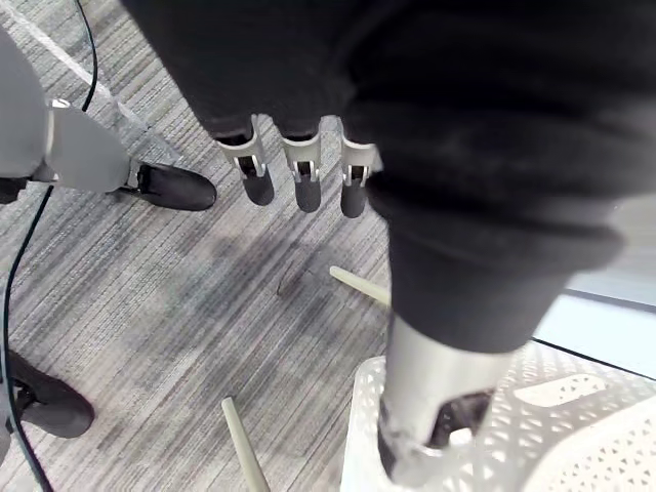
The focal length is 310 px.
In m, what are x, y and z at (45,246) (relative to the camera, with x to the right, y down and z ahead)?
(-0.444, -0.015, 0.473)

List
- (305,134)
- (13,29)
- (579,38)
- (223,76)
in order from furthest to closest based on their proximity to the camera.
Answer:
(13,29), (305,134), (223,76), (579,38)

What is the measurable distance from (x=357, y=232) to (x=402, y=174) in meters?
0.631

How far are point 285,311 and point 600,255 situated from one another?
24.24 inches

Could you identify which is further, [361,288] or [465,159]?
[361,288]

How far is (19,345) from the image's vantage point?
47.4cm

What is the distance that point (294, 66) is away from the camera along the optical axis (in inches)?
2.56

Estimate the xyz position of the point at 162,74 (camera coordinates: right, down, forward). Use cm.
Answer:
(-28.3, -29.6, 50.6)

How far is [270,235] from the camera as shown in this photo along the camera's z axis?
61.0cm

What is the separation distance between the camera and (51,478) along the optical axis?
512 millimetres

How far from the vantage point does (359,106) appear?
65 mm

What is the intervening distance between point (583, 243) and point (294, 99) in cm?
6.9

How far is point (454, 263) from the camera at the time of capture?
61 mm

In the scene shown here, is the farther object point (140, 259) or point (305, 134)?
point (140, 259)

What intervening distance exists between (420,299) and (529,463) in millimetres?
143

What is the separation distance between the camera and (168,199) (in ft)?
1.675

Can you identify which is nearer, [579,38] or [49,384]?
[579,38]

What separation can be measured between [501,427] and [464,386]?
0.132 metres

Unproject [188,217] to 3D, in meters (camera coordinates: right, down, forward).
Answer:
(-0.261, -0.067, 0.547)

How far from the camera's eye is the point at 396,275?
0.247ft

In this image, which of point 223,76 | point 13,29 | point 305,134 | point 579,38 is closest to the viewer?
point 579,38

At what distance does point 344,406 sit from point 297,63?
78.6cm

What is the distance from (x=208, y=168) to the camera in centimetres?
55.0
